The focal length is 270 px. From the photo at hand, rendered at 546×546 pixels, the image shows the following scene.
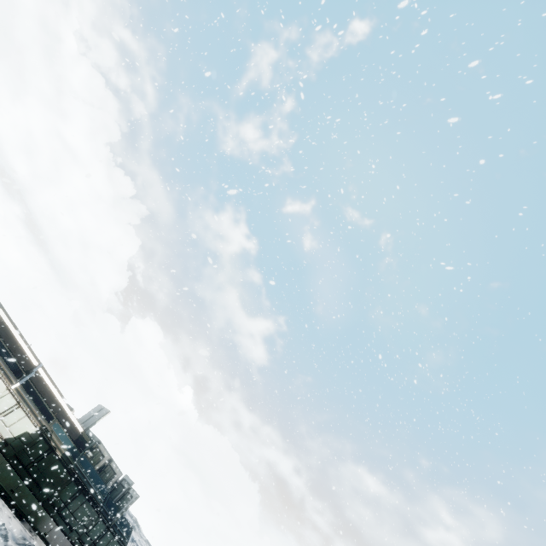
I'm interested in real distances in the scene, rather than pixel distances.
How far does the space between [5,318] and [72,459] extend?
35.5ft

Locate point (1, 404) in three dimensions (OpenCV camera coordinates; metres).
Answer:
(-16.24, 7.88, 16.31)

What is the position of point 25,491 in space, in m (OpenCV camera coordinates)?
(-14.96, 13.21, 16.48)

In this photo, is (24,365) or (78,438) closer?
(24,365)

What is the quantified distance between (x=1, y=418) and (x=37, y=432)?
2133 millimetres

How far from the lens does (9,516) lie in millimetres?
15375

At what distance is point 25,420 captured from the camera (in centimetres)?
1694

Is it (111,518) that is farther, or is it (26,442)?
(111,518)

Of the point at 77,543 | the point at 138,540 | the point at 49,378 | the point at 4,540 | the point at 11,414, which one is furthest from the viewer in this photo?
the point at 138,540

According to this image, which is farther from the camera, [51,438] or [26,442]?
[51,438]

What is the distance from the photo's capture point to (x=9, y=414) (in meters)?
16.5

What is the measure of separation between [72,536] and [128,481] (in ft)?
53.6

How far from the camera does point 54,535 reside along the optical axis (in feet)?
56.1

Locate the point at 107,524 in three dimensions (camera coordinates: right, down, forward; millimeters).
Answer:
(-11536, 17558, 19078)

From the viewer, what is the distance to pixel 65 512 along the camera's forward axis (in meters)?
17.6

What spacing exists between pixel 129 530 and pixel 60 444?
897 cm

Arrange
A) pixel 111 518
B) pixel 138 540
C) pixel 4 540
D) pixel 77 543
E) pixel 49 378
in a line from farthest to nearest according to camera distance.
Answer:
pixel 138 540
pixel 49 378
pixel 111 518
pixel 77 543
pixel 4 540

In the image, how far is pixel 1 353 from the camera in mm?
23109

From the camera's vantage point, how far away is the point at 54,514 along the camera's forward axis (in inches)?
679

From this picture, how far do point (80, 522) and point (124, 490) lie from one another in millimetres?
4137

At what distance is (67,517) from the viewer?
1767 cm

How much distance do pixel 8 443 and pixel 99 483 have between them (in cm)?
649

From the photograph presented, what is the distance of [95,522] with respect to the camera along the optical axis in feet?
61.2
